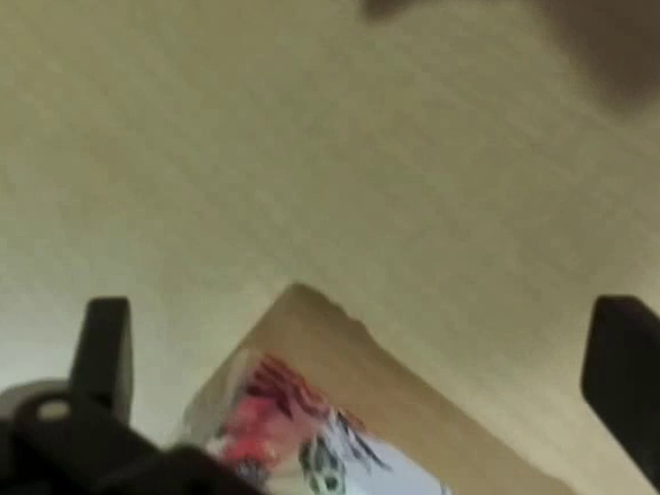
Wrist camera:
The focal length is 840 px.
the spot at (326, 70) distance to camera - 33.6cm
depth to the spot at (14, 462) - 10.7cm
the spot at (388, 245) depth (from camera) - 34.6cm
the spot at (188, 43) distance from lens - 33.0cm
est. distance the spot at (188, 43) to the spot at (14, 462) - 24.9cm
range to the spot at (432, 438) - 35.7cm
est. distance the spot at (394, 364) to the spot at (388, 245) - 4.9cm
